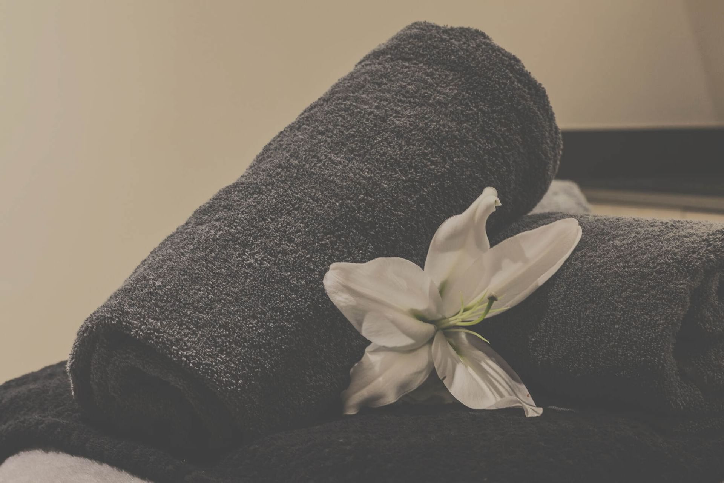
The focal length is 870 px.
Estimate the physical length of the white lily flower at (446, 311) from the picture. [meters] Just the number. 0.161
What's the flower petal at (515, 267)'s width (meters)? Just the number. 0.033
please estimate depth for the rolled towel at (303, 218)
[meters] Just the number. 0.485
